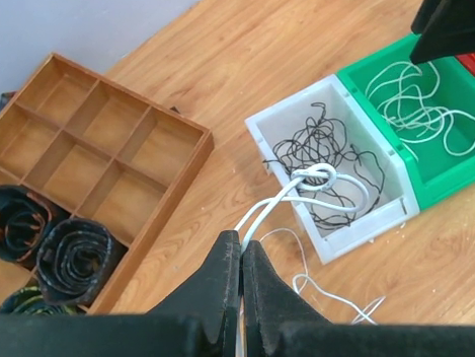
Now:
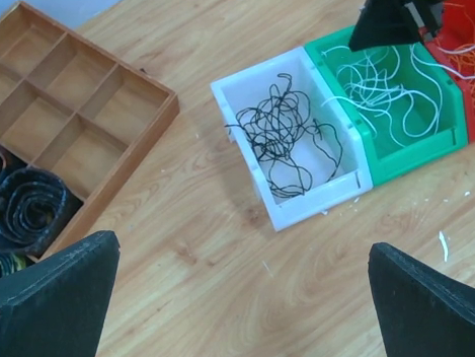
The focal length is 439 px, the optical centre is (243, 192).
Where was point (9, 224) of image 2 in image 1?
[58, 275]
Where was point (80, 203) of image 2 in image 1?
[125, 249]
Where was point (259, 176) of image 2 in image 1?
[302, 211]
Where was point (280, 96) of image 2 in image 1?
[315, 125]
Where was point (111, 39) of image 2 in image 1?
[141, 79]
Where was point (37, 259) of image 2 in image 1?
[88, 308]
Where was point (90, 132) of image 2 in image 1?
[128, 175]
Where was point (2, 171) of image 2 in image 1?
[48, 224]
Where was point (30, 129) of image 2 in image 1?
[71, 177]
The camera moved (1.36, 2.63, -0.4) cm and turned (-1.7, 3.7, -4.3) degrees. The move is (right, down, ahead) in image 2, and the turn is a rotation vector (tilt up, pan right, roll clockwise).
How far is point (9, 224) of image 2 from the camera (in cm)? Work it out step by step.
Same point in image 1: (58, 275)
Lens distortion: small
Without the rotation = (58, 275) rotated by (1.7, -3.7, 4.3) degrees = (19, 248)
Parallax in y = 248 - 224 = 24 px
Pixels from centre = 248 - 192 = 56 px
Depth = (focal length * move down - pixels from centre * move ahead) / parallax = (439 * 2.63 - 56 * (-0.4)) / 24 = (1154.57 - (-22.4)) / 24 = 1176.97 / 24 = 49.0 cm
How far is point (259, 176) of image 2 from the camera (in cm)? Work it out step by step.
Same point in image 1: (302, 211)
Lens distortion: small
Without the rotation = (302, 211) rotated by (1.7, -3.7, 4.3) degrees = (272, 201)
Parallax in y = 201 - 176 = 25 px
Pixels from centre = 201 - 192 = 9 px
Depth = (focal length * move down - pixels from centre * move ahead) / parallax = (439 * 2.63 - 9 * (-0.4)) / 25 = (1154.57 - (-3.6)) / 25 = 1158.17 / 25 = 46.3 cm
